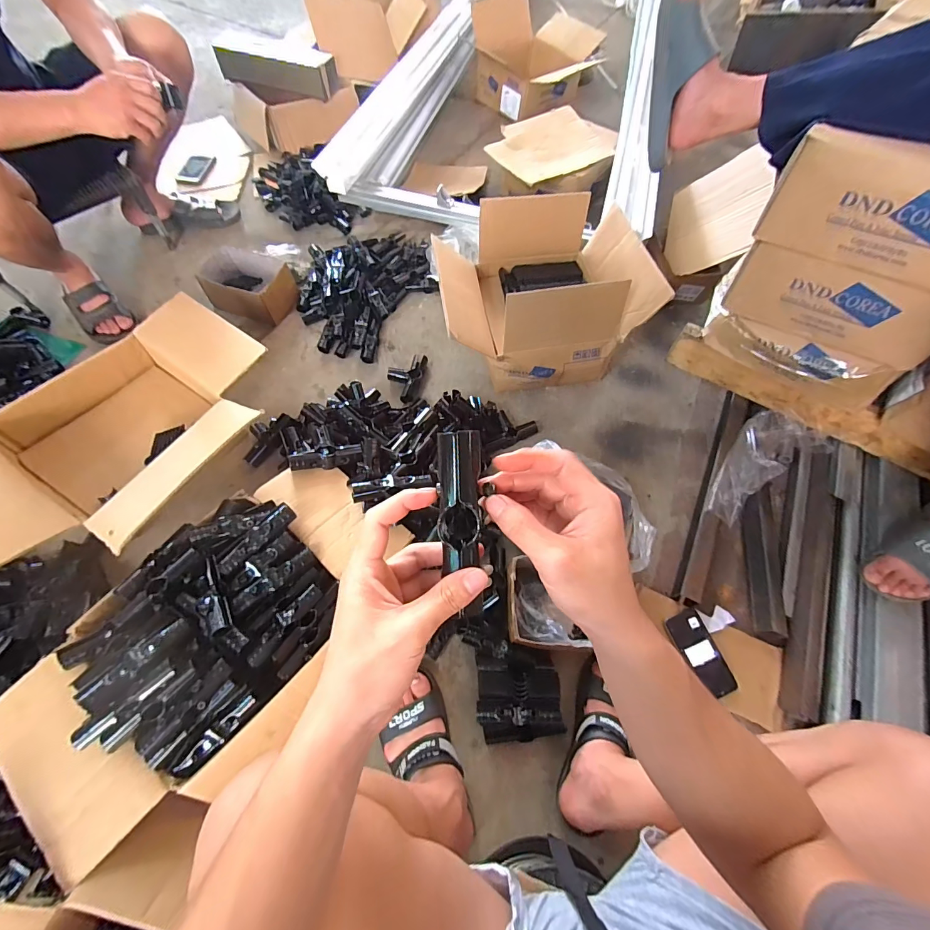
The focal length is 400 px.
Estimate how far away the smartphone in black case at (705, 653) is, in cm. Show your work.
Opposite edges: (677, 613), (724, 697)
Real size ≈ 17.3 cm
Apparent size = √((724 - 677)² + (697 - 613)²) = 96 px
Distance from the camera = focal length × real size / apparent size = 400 × 17.3 / 96 = 72.1 cm
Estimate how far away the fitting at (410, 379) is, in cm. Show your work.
Opposite edges: (416, 356), (416, 401)
Real size ≈ 11.0 cm
Apparent size = 401 - 356 = 45 px
Distance from the camera = focal length × real size / apparent size = 400 × 11.0 / 45 = 97.8 cm
